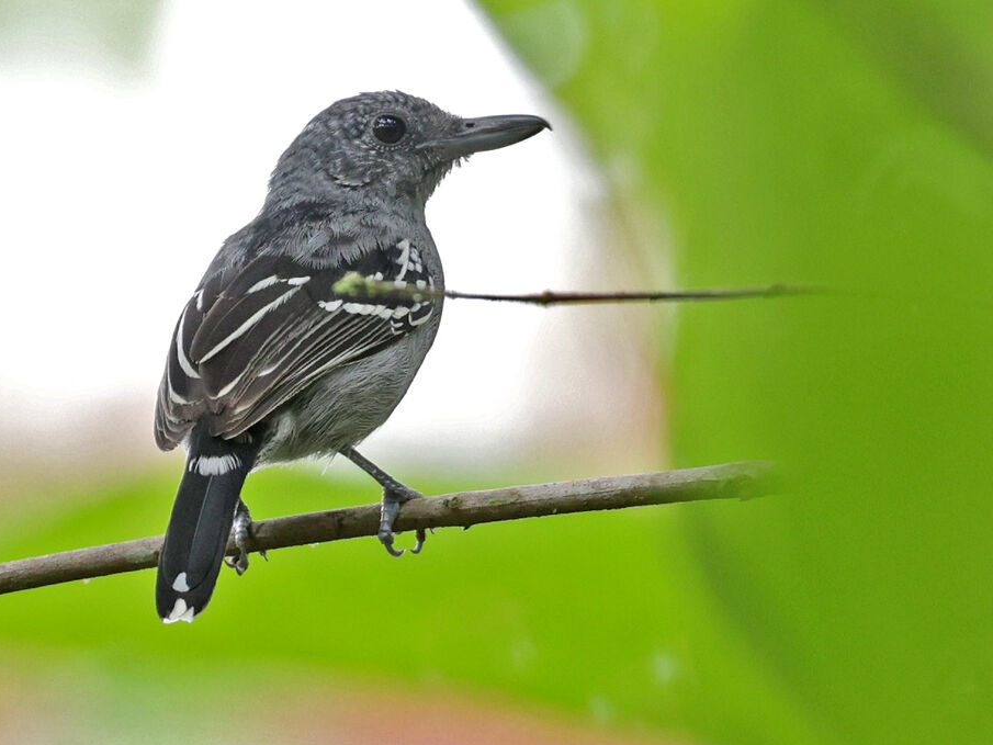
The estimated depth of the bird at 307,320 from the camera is 34.6cm.
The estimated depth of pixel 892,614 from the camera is 14.7cm.
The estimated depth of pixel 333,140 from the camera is 42.6cm.
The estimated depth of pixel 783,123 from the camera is 15.2cm.
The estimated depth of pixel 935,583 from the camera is 14.6cm.
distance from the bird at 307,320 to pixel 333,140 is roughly 9.2cm
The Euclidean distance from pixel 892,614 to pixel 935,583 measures 0.4cm.
